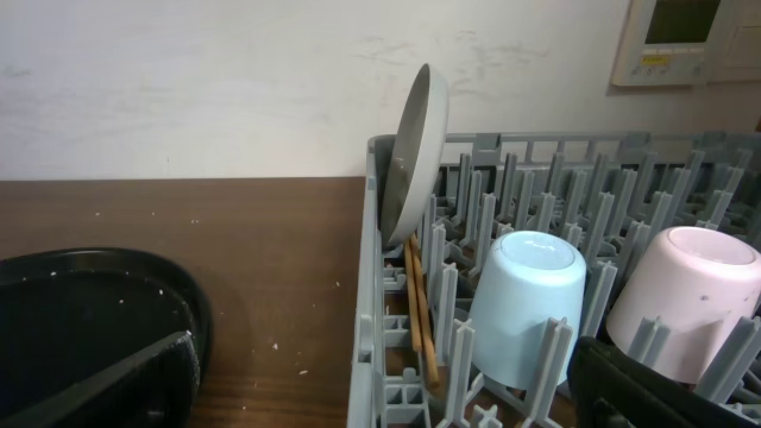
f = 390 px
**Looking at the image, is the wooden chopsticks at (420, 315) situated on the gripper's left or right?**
Right.

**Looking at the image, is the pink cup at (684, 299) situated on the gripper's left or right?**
Right.

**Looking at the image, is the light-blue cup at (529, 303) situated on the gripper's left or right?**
Right.

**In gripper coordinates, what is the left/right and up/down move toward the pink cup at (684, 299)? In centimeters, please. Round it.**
Right 19 centimeters, then down 7 centimeters.

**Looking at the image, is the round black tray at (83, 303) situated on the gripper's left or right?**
Left.

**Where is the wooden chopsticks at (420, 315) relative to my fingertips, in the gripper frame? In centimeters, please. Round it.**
Right 3 centimeters, then down 13 centimeters, then forward 18 centimeters.

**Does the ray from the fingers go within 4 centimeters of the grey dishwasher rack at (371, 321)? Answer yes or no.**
No.

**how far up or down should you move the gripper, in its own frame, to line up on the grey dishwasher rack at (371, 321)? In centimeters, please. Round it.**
Down 7 centimeters.

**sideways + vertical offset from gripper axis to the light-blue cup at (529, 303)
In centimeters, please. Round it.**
Right 9 centimeters, then down 7 centimeters.

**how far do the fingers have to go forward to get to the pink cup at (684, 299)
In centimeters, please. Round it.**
12 centimeters.

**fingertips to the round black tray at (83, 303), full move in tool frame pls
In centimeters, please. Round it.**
Left 28 centimeters, then down 16 centimeters, then forward 22 centimeters.

